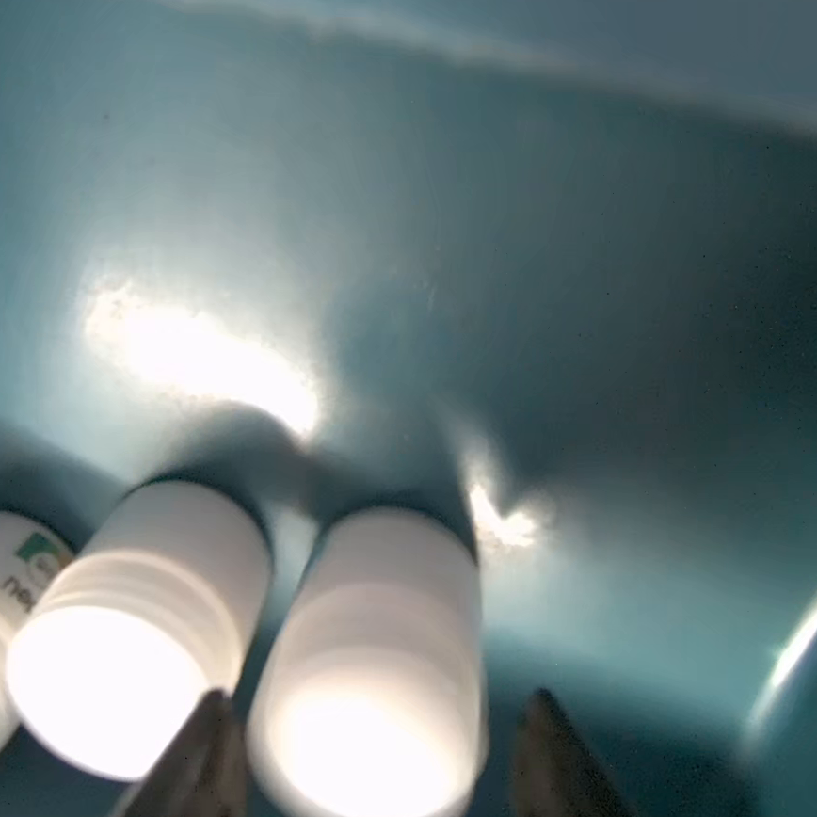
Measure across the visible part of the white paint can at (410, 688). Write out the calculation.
Actual size ≈ 3.4 cm
Edges: (276, 638), (487, 717)
Apparent size = sqrt((487 - 276)^2 + (717 - 638)^2) = 225 px
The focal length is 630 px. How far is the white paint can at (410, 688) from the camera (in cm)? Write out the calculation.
Distance from the camera = focal length * actual size / apparent size = 630 * 3.4 / 225 = 9.5 cm
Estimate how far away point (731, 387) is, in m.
0.106
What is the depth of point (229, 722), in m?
0.093
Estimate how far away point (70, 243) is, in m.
0.107
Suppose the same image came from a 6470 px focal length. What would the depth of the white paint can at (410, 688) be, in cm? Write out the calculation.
Distance from the camera = focal length * actual size / apparent size = 6470 * 3.4 / 225 = 97.8 cm
